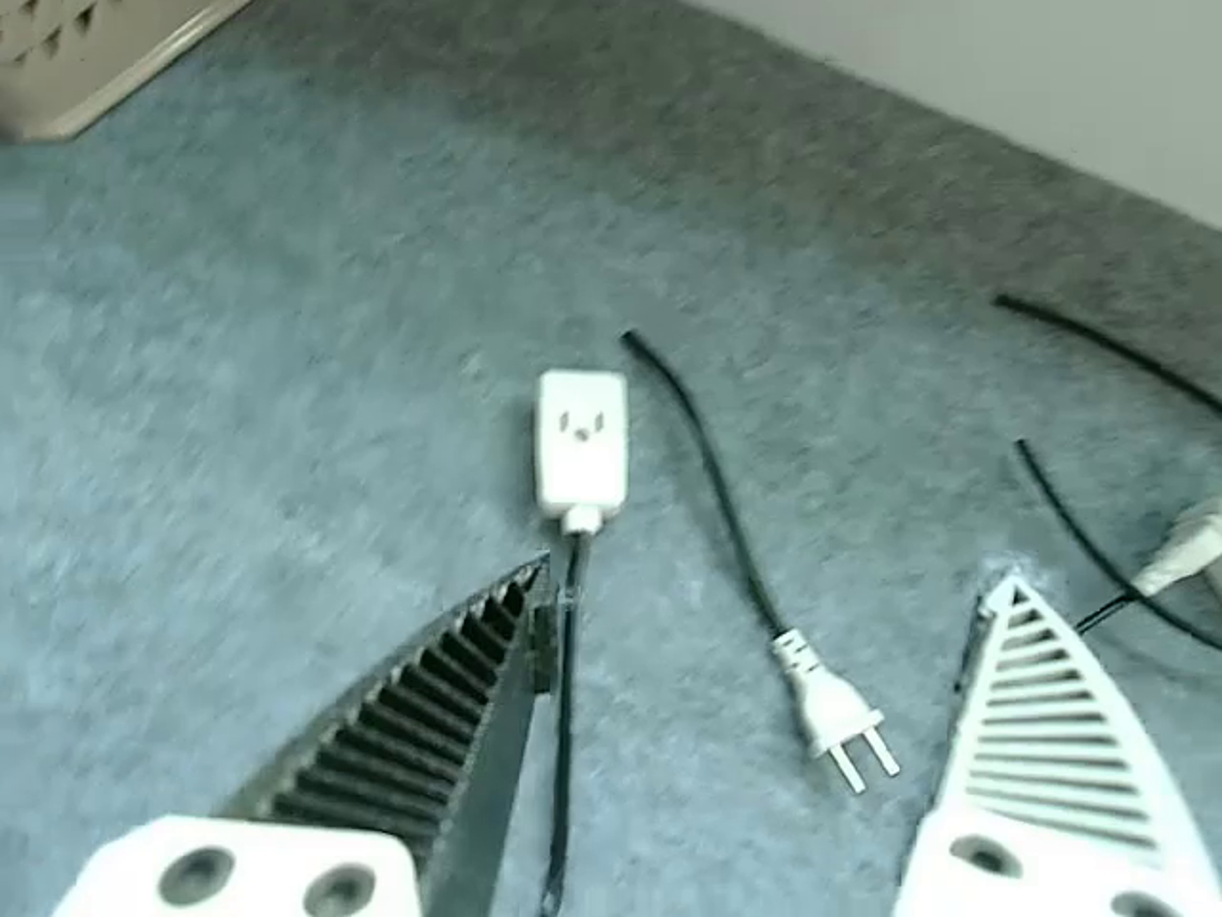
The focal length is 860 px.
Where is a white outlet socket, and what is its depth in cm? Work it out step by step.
Location: (579, 442)
Edges: (581, 371), (581, 524)
Size in pixels = 524 - 371 = 153 px
Real size ≈ 5.3 cm
Distance = focal length · real size / size in pixels = 860 · 5.3 / 153 = 29.8 cm
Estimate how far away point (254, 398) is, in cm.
30.4
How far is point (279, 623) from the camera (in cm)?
27.6
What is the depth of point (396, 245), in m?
0.334
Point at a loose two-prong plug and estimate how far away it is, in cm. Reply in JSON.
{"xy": [835, 707], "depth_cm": 26.9}
